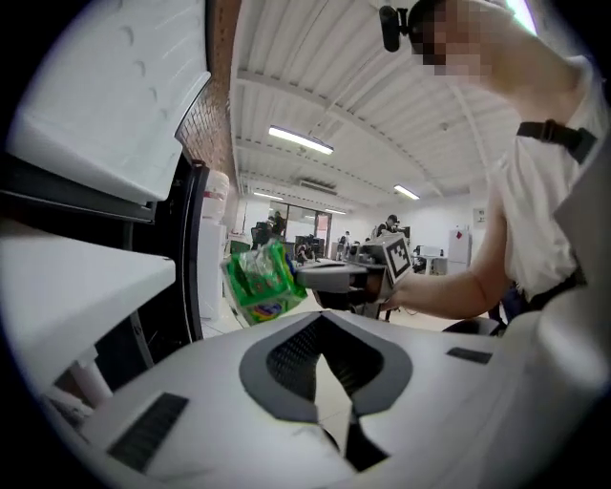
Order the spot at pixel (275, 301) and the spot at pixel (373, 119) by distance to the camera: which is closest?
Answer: spot at pixel (275, 301)
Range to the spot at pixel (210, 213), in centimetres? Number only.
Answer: 97.3
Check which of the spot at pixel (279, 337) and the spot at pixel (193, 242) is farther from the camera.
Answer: spot at pixel (193, 242)
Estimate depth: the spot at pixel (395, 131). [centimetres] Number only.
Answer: 179.6
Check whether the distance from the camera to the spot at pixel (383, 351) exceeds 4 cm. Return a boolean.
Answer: true
